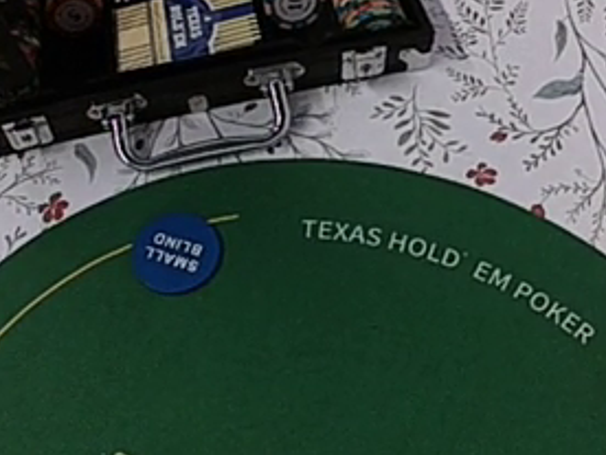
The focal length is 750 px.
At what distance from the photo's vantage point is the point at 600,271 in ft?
1.250

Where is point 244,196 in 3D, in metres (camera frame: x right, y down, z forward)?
(-0.032, -0.017, 0.417)

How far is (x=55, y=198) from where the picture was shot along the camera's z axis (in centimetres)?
42.3

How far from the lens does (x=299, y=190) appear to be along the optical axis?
41.8 centimetres

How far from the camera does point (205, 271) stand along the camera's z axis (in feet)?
1.278

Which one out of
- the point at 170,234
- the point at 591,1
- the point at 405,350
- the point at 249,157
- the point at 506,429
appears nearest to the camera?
the point at 506,429

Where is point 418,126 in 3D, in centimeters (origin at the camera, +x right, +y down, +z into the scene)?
(6.9, -6.0, 44.0)

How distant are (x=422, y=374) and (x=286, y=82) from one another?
0.192 metres

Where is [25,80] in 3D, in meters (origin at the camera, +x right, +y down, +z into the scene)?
(-0.159, -0.081, 0.401)

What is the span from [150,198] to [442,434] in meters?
0.204

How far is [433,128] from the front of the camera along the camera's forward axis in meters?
0.438

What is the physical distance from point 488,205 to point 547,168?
4.8 centimetres

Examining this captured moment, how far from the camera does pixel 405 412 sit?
34.7 centimetres

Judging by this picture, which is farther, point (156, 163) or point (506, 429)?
point (156, 163)

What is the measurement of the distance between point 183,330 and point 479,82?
23.9 centimetres

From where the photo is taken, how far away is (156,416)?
352 mm

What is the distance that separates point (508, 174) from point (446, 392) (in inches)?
5.47

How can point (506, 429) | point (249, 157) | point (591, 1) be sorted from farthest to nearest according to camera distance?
point (591, 1) → point (249, 157) → point (506, 429)

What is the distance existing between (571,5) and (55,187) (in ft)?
1.215

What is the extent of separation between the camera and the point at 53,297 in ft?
1.271

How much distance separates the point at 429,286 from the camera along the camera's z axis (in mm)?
383

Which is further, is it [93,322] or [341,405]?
[93,322]
